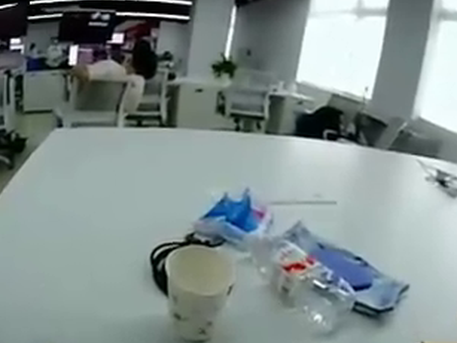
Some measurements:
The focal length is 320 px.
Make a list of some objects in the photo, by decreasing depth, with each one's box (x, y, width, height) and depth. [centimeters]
- green potted plant: [211, 54, 26, 27]; 344.8 cm
- white office chair: [222, 72, 49, 59]; 332.4 cm
- white office chair: [127, 70, 41, 57]; 299.2 cm
- black monitor: [58, 10, 58, 35]; 266.4 cm
- blue tissue pack: [194, 188, 78, 61]; 49.9 cm
- black coiled cable: [149, 233, 74, 62]; 43.1 cm
- blue tissue pack: [281, 222, 127, 93]; 40.4 cm
- clear plastic bottle: [249, 239, 105, 97]; 36.2 cm
- white paper cup: [165, 245, 70, 97]; 31.0 cm

